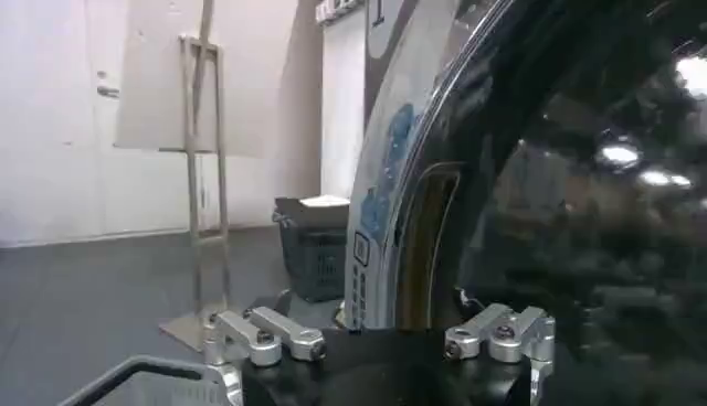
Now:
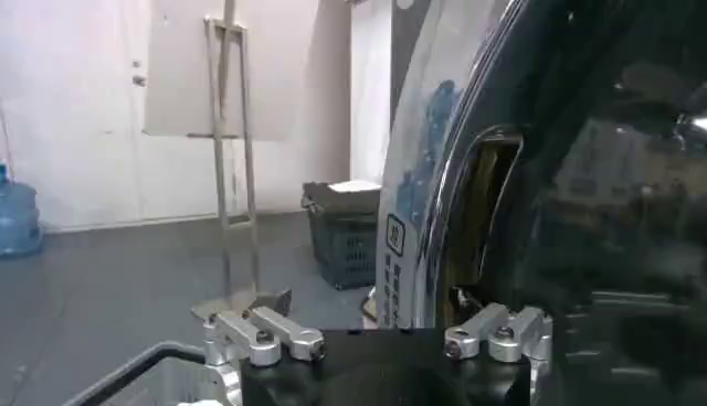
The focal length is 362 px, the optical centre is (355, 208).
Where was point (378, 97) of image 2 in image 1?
[349, 116]
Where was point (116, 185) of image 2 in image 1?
[77, 199]
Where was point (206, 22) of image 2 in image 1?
[181, 40]
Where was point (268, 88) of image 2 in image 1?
[242, 105]
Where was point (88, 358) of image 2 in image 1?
[47, 379]
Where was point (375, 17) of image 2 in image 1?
[346, 39]
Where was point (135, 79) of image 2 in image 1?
[100, 90]
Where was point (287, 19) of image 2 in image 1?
[262, 39]
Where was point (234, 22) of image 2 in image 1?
[210, 41]
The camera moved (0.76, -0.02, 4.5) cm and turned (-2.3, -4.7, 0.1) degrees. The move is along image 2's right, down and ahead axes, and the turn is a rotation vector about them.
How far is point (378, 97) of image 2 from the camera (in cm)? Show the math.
Match in image 1: (349, 116)
Lens distortion: small
Without the rotation = (349, 116) rotated by (2.3, 4.7, -0.1) degrees = (379, 100)
Parallax in y = 100 - 97 = 3 px, too small to triangulate
Estimated depth ≈ 185.3 cm
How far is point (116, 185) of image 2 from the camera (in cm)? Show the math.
Match in image 1: (77, 199)
Lens distortion: small
Without the rotation = (77, 199) rotated by (2.3, 4.7, -0.1) degrees = (121, 186)
Parallax in x = 121 - 116 = 5 px, too small to triangulate
Estimated depth ≈ 283.2 cm
